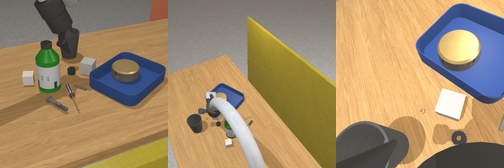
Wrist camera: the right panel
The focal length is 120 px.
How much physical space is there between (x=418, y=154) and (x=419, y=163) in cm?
1.4

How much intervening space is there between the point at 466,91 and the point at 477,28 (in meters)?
0.165

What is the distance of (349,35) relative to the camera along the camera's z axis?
370mm

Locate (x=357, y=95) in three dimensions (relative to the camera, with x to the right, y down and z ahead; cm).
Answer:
(-13.7, 2.6, 28.0)

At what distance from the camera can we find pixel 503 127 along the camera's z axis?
175mm

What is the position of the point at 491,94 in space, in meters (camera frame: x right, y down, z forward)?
(0.134, 0.020, 0.200)

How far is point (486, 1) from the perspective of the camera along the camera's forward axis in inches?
11.48

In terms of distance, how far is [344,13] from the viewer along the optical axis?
42.2cm

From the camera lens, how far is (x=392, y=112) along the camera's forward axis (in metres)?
0.242

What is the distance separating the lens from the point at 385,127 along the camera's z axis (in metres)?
0.155

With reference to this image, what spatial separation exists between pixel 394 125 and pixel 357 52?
0.224m

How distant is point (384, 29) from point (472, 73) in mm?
272

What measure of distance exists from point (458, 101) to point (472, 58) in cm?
8.8

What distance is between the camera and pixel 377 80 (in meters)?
0.283

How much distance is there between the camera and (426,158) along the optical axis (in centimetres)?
19.5

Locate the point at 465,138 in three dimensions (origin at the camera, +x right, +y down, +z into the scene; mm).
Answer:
(72, 87, 174)

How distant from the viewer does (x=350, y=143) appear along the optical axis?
16.7 centimetres
